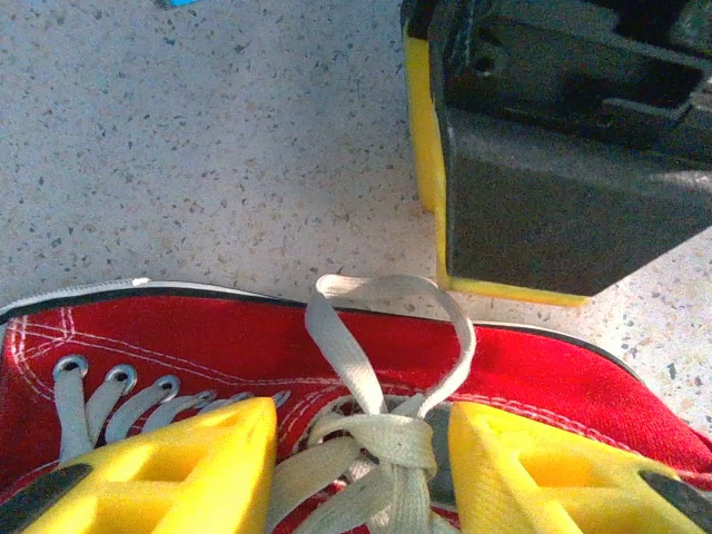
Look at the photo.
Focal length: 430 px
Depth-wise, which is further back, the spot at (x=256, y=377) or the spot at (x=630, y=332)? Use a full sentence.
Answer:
Of the spot at (x=256, y=377) and the spot at (x=630, y=332), the more remote from the camera is the spot at (x=630, y=332).
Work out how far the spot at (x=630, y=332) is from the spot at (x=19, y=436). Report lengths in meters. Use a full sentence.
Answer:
The distance separating the spot at (x=630, y=332) and the spot at (x=19, y=436) is roughly 0.205m.
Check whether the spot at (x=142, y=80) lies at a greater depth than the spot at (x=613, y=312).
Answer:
Yes.
